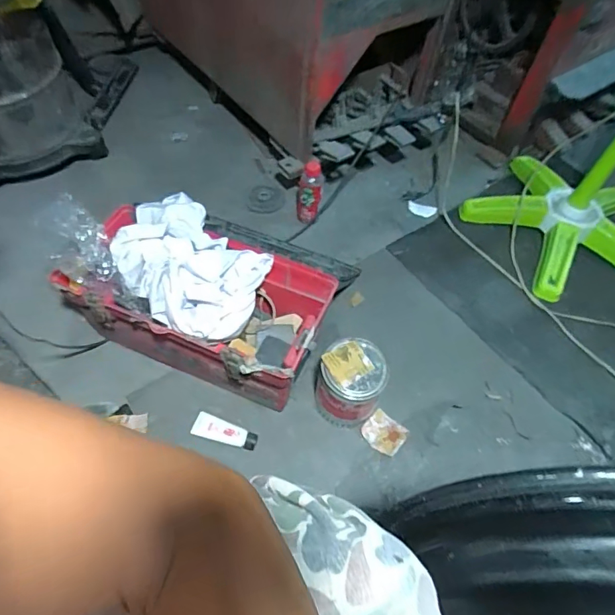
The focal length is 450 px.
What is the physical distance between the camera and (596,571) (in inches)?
10.18

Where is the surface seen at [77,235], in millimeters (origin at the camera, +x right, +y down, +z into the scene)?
(-351, -110, 685)

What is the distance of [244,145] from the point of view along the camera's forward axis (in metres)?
1.214

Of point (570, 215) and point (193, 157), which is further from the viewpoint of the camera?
point (193, 157)

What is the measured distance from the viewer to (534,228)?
102.2cm

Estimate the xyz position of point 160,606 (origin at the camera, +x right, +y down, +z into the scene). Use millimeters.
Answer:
(-60, 122, 183)

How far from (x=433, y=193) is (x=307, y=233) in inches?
13.71

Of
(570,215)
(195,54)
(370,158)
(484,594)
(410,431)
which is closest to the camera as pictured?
(484,594)

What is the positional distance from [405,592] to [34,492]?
0.643 ft

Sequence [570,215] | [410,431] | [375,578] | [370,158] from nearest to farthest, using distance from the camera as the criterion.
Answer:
[375,578], [410,431], [570,215], [370,158]

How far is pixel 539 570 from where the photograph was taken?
27.3cm

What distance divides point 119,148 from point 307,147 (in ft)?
1.864

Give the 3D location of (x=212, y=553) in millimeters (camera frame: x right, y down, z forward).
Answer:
(-41, 106, 194)

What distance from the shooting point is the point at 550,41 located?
950 millimetres

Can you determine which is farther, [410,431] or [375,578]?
[410,431]

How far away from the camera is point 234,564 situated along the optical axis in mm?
193

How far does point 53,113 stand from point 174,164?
30.7 centimetres

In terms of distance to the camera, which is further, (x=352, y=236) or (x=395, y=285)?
(x=352, y=236)

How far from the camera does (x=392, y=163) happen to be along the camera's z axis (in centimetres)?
118.2

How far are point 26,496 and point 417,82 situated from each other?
1.165 m

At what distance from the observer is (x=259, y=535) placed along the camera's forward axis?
0.199 m

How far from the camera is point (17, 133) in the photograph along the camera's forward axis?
994mm
